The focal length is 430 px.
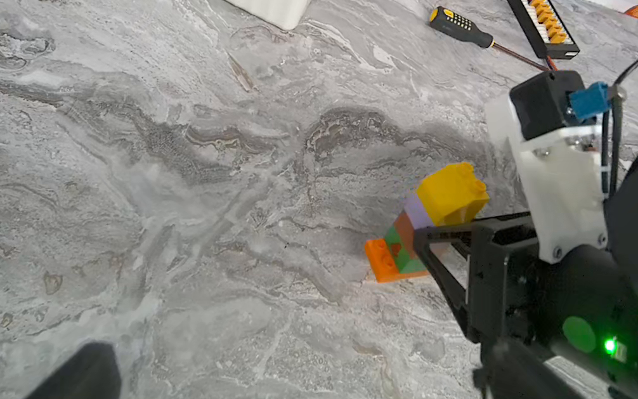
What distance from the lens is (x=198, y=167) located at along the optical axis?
1.287 feet

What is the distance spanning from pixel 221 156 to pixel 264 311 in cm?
13.8

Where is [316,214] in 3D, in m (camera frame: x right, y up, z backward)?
(-0.004, -0.010, -0.413)

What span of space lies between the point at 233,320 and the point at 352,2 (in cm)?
39.6

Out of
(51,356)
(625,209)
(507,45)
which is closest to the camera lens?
(625,209)

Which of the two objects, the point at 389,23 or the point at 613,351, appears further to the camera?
the point at 389,23

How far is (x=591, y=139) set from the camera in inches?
8.85

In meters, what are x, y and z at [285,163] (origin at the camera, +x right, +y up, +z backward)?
(-0.034, 0.036, -0.422)

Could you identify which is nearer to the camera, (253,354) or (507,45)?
(253,354)

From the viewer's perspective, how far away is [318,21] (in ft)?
1.659

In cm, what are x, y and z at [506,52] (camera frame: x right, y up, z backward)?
(26.5, 19.8, -59.0)

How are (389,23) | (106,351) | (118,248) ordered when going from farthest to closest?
1. (389,23)
2. (118,248)
3. (106,351)

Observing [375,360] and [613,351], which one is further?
[375,360]

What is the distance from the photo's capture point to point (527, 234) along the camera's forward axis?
0.259 metres

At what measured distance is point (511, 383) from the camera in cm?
9.7

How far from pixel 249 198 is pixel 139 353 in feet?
0.471

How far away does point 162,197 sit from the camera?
1.224 ft

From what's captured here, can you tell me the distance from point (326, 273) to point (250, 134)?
0.145 metres

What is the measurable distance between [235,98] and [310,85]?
0.288ft

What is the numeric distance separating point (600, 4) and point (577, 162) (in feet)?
2.365

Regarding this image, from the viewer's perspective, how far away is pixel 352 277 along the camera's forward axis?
40.3 centimetres

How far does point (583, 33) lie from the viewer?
67.9cm

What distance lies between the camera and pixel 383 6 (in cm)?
55.2
